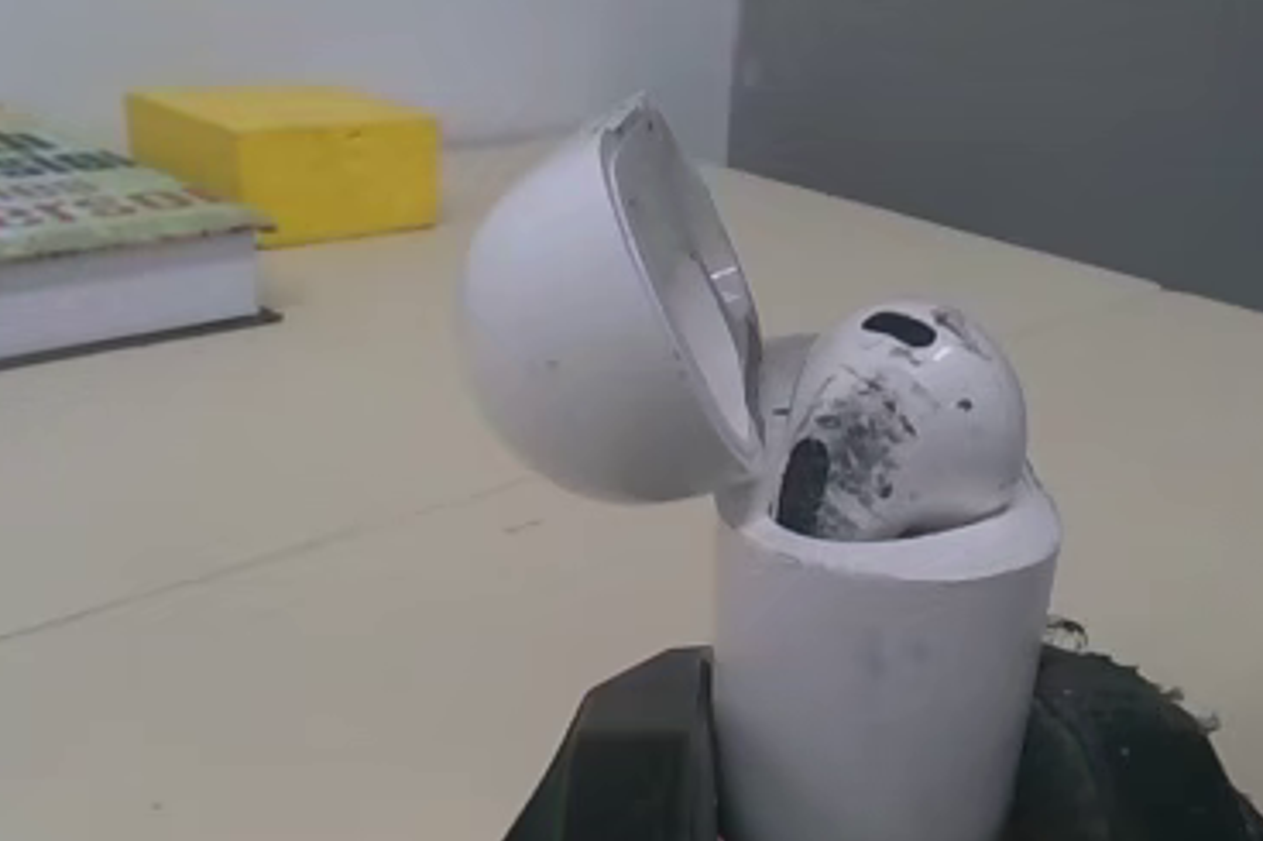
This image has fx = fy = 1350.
- In a left-right mirrored copy of the photo, which side of the earbud at pixel (907,406) is the lid at pixel (602,324) on, left or right?
= right
- From the viewpoint of someone looking back toward the camera, is the lid at pixel (602,324) left of the earbud at pixel (907,406)?
= no
